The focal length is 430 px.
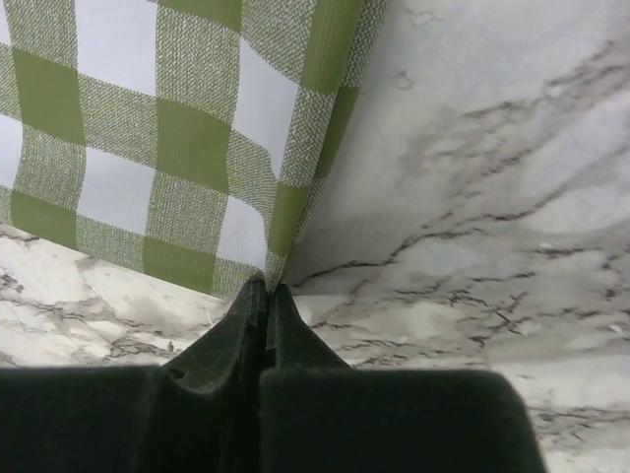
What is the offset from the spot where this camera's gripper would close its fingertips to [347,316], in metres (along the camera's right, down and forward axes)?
(0.027, 0.009, 0.004)

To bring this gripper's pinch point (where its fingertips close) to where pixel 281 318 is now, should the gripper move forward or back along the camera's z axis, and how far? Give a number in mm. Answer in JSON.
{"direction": "back", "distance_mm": 43}

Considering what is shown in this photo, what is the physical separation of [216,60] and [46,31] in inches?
2.06

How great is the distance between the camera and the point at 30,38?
0.118 meters

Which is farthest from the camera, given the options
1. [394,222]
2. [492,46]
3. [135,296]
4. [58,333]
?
[58,333]

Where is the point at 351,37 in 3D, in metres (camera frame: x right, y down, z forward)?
(0.008, -0.044, 0.095)

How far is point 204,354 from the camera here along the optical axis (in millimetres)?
82

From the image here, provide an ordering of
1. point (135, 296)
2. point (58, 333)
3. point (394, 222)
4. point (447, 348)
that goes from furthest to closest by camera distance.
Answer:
point (58, 333), point (135, 296), point (447, 348), point (394, 222)

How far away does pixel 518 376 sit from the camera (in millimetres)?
147

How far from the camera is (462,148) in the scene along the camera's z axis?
108 mm

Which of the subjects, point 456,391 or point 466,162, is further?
point 466,162

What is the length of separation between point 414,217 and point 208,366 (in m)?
0.072

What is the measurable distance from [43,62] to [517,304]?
158 mm

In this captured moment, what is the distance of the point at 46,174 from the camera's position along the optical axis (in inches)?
5.65

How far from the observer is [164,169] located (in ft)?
0.433

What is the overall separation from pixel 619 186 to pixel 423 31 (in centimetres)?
5.8

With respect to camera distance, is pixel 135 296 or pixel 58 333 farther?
pixel 58 333

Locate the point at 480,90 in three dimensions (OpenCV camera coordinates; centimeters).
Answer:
(3.7, -3.3, 9.9)

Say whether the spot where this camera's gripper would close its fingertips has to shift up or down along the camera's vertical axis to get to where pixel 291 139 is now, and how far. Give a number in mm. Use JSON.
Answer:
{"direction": "up", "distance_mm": 45}

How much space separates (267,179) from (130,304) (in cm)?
10.4

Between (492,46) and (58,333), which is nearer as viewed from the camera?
(492,46)

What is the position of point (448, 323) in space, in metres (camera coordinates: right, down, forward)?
(0.043, 0.028, 0.142)

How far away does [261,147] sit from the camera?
4.61 inches

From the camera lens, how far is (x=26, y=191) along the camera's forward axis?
14.9 cm

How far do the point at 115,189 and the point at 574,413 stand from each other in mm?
174

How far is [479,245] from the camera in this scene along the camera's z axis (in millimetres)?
122

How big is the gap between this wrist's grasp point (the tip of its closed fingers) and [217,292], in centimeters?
2.0
